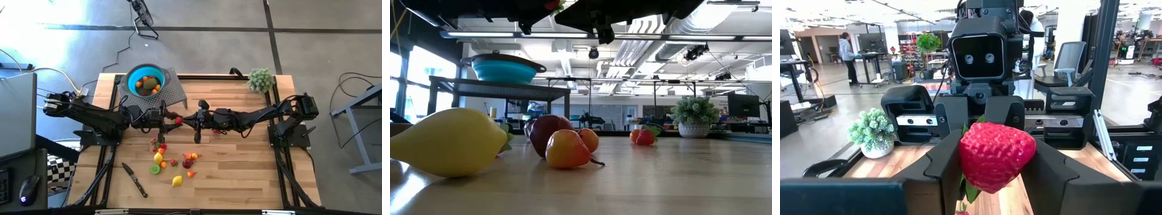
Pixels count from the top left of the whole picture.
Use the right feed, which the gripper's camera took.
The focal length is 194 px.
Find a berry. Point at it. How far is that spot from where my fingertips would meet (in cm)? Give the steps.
Where the fingertips would meet: at (990, 142), depth ≈ 11.0 cm
Berry: at (996, 153), depth ≈ 8.0 cm
Forward = object depth − fingertip depth = 8.0 − 11.0 = -3.0 cm
Right of the fingertips ≈ 0.0 cm
Down from the fingertips ≈ 0.0 cm
Total distance = √(forward² + right² + down²) = √((-3.0)² + 0.0² + 0.0²) = 3.0 cm
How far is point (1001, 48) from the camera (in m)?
0.158
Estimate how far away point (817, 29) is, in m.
4.980
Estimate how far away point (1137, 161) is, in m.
0.620
